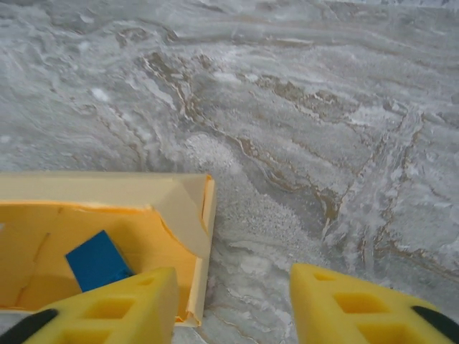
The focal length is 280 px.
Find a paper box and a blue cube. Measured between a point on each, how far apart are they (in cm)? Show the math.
Paper box: pixel (43, 229), depth ≈ 24.8 cm
Blue cube: pixel (96, 260), depth ≈ 20.0 cm
Difference across the image ≈ 7.2 cm
Depth difference = 24.8 - 20.0 = 4.8 cm
Straight-line distance = √(difference across the image² + depth difference²) = √(7.2² + 4.8²) = 8.7 cm
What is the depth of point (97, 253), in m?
0.203
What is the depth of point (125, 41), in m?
0.398
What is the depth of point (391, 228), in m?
0.239
